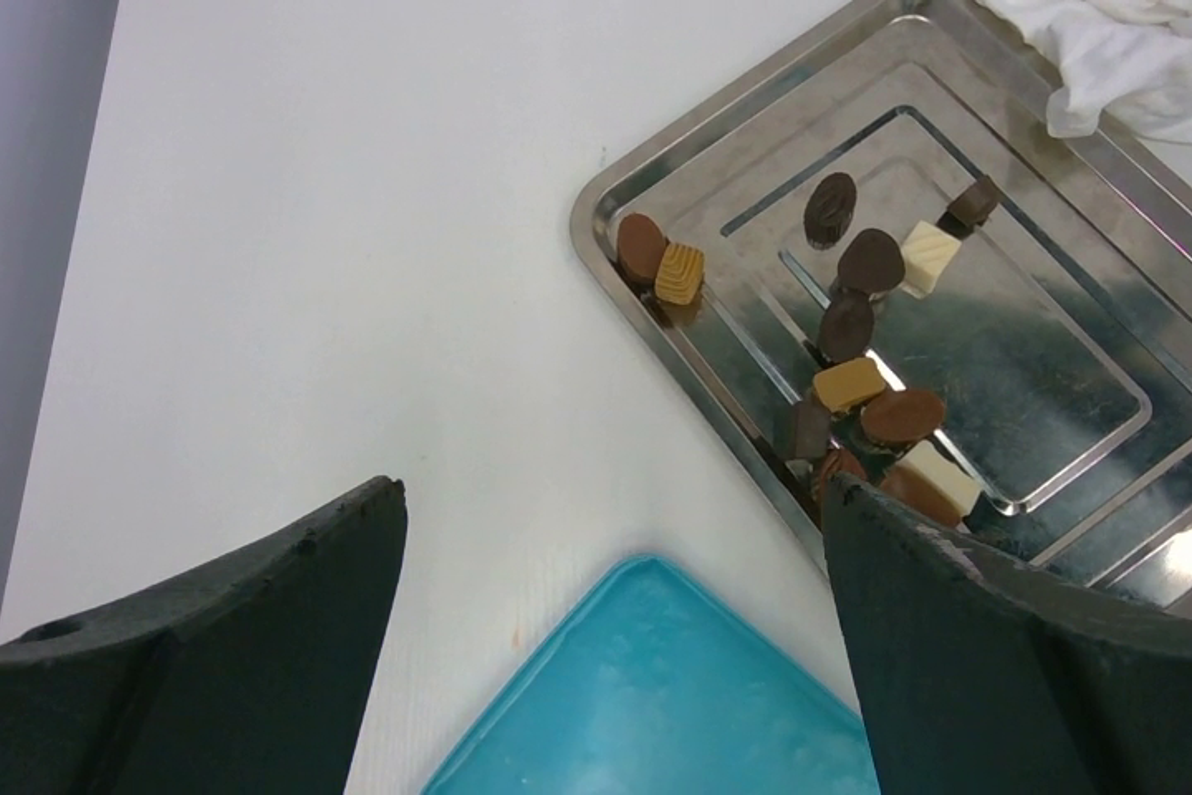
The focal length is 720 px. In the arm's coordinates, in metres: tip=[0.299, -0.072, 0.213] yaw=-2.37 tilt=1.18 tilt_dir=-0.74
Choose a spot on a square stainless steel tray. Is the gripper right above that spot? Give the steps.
Square stainless steel tray: pixel (1108, 335)
Going straight down, the gripper lands at: (669, 559)
Error right in the image ≈ 0.214 m
Error up in the image ≈ 0.101 m
Image right, in the arm's axes = (cos(yaw), sin(yaw)) = (cos(-2.37), sin(-2.37)) = (-0.717, -0.697)
Image up, in the arm's axes = (-sin(yaw), cos(yaw)) = (0.697, -0.717)
Move = error right · image right + error up · image up = 0.214 · (-0.717, -0.697) + 0.101 · (0.697, -0.717) = (-0.083, -0.222) m
Target = tip + move = (0.299, -0.072) + (-0.083, -0.222) = (0.216, -0.294) m
Distance to move = √((-0.083)² + (-0.222)²) = 0.237 m
Lined up (within 0.02 m)? 0.237 ≥ 0.02, so no
